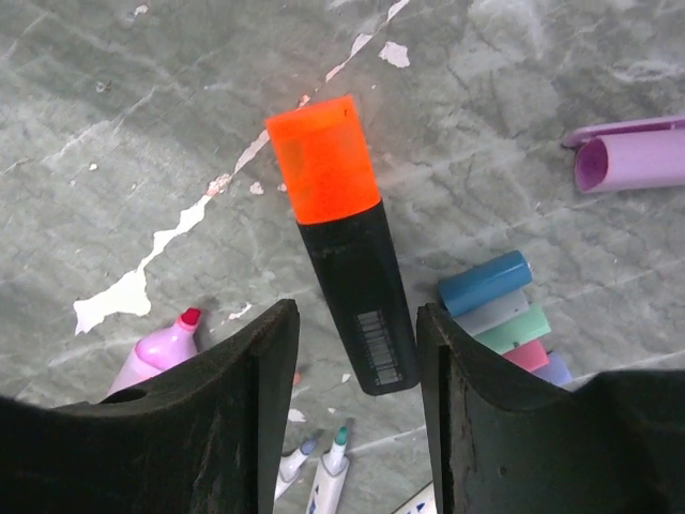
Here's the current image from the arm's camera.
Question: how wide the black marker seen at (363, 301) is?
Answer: 1.0 in

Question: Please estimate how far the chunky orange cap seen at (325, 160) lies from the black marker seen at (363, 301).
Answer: 1.8 in

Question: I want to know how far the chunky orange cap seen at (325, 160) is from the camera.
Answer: 5.1 in

